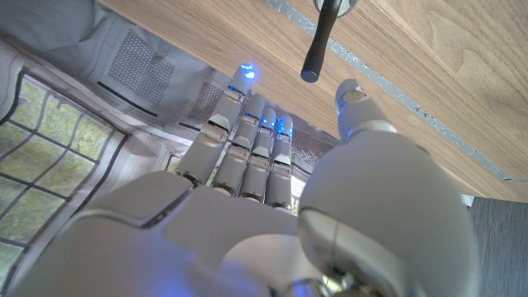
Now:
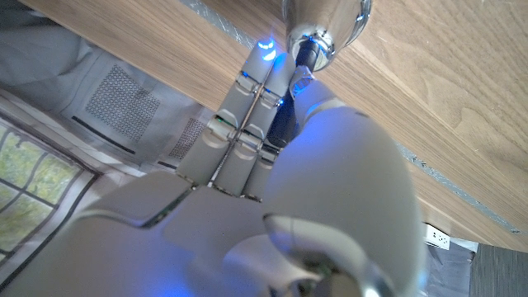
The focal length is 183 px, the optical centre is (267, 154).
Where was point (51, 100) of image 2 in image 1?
[77, 66]
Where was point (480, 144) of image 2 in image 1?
[478, 88]
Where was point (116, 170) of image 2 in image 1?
[143, 131]
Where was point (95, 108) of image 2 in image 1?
[116, 73]
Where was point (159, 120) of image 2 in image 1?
[175, 85]
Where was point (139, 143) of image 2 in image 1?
[159, 106]
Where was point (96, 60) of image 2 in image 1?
[112, 25]
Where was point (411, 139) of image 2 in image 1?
[415, 89]
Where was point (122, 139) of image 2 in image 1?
[144, 102]
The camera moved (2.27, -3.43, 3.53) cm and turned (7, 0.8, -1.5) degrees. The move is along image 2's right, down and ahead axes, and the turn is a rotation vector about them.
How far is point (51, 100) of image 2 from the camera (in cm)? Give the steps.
Match in image 1: (77, 66)
Lens distortion: small, but non-square pixels can throw off triangulation
Estimated depth ≈ 34.3 cm
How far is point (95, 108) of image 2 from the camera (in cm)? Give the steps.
Match in image 1: (116, 73)
Lens distortion: small, but non-square pixels can throw off triangulation
Estimated depth ≈ 36.6 cm
